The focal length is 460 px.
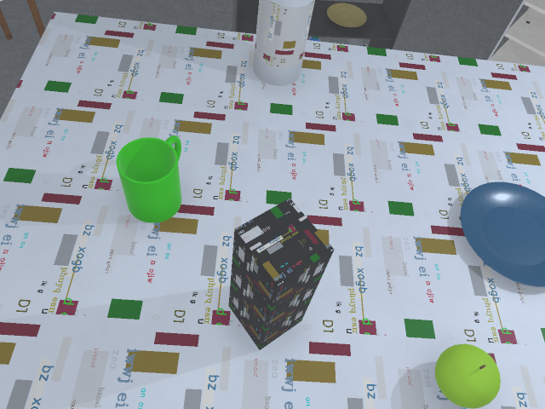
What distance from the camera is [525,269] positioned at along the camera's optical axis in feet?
2.144

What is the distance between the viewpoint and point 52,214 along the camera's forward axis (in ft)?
2.067

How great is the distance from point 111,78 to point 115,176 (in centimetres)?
21.3

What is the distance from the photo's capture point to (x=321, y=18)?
1842 mm

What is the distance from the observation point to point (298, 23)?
725mm

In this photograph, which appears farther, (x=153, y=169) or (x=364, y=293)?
(x=153, y=169)

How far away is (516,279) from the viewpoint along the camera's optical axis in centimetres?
63.4

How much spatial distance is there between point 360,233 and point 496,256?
0.197 m

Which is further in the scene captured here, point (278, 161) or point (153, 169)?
point (278, 161)

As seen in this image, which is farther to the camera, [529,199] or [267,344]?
[529,199]

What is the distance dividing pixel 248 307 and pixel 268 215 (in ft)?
0.421

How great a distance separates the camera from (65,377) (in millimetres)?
517

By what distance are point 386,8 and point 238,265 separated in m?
1.758

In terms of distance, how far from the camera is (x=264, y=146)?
2.431 ft

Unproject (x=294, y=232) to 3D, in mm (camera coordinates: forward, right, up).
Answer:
(431, 20, -26)

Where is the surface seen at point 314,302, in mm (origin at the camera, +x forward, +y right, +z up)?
(599, 55, -128)

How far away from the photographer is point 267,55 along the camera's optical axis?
2.551 ft

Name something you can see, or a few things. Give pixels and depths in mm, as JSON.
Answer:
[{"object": "box", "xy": [276, 271], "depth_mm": 406}, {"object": "plate", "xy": [507, 230], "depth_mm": 694}, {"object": "mug", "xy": [151, 167], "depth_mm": 653}]
